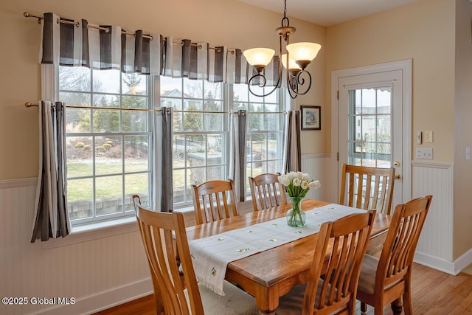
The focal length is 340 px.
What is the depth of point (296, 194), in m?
2.21
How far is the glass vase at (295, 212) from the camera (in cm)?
225.4
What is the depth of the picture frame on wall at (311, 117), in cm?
421.9
